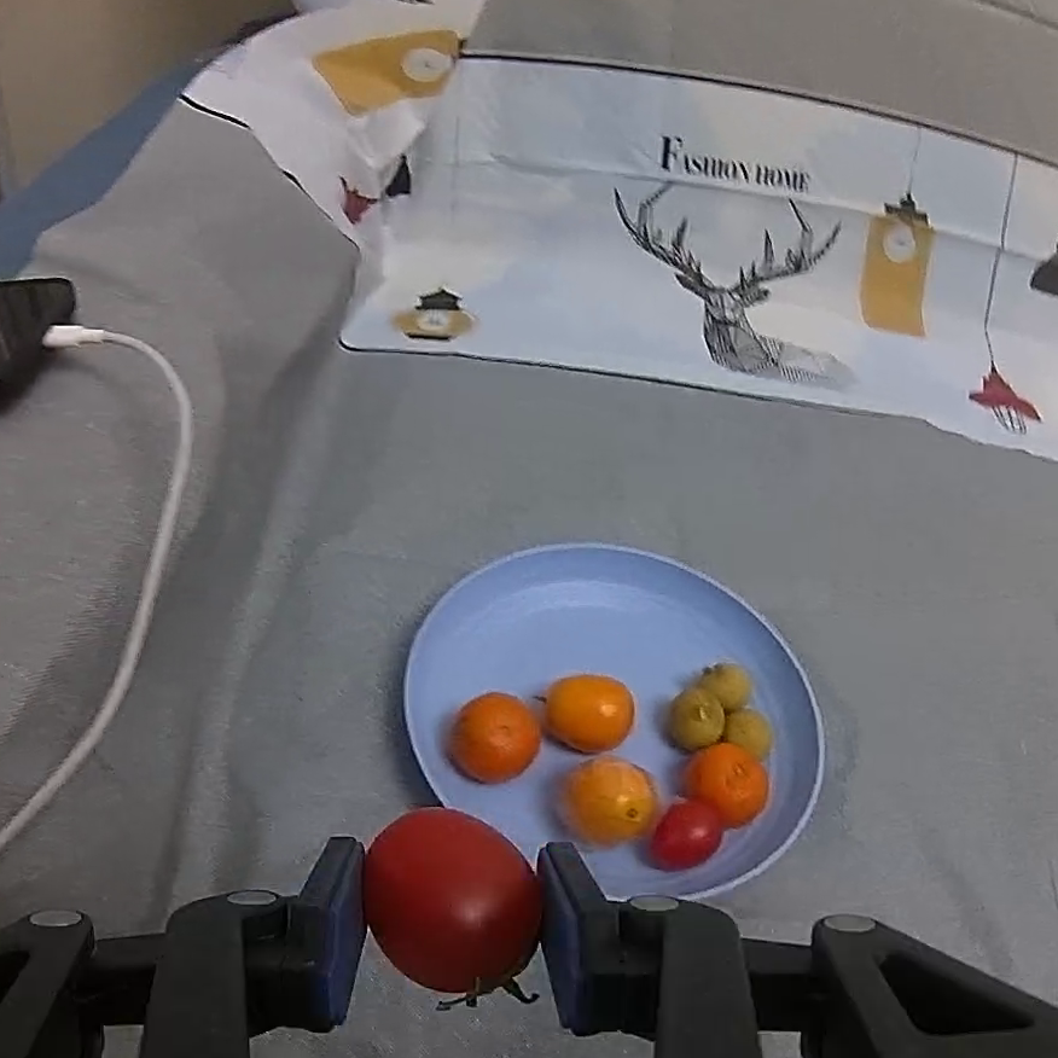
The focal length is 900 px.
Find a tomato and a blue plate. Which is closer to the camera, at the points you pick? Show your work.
Tomato: pixel (453, 901), depth ≈ 12.9 cm
Blue plate: pixel (797, 684), depth ≈ 40.5 cm
Compare the depths: 12.9 < 40.5
Closer: tomato
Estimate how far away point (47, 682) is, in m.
0.250
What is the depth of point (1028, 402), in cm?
62.3
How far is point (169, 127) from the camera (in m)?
0.422
